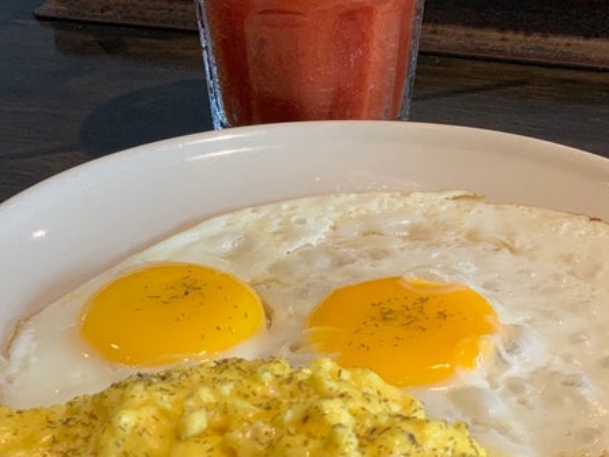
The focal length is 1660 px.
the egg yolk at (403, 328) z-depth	414 mm
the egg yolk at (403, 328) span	47 mm
